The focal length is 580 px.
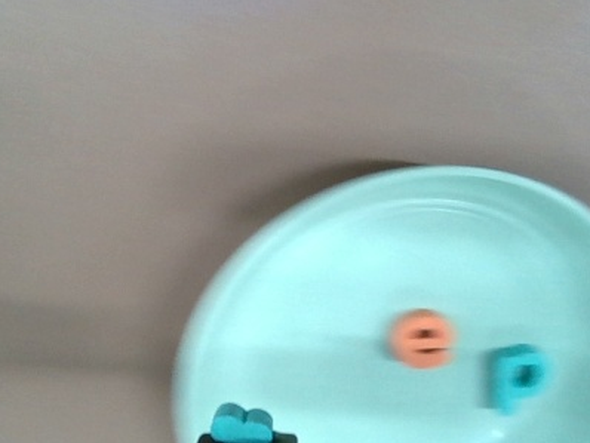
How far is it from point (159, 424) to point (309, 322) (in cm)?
8.5

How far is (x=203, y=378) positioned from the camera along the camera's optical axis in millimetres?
232

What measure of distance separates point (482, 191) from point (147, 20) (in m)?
0.140

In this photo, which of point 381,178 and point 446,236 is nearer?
point 381,178

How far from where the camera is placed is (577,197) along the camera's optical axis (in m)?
0.240

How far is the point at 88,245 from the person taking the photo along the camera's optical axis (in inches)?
9.08

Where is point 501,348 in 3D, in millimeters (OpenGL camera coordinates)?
(92, -57, -253)

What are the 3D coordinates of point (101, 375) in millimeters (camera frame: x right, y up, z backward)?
(-85, -68, -247)

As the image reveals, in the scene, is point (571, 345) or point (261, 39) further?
point (571, 345)

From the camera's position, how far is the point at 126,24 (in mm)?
210

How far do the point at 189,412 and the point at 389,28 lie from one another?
169 millimetres

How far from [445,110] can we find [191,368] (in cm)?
14.1

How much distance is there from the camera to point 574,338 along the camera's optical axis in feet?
0.826

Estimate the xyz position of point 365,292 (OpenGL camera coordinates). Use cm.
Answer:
(2.9, -3.0, -24.1)

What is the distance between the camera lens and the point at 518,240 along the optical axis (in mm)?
237

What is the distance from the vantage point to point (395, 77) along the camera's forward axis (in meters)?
0.222

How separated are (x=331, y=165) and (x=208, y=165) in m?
0.048

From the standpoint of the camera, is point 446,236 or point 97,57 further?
point 446,236

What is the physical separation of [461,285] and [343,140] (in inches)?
3.17

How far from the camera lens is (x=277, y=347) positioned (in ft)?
0.800

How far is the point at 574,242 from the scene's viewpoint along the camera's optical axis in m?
0.231
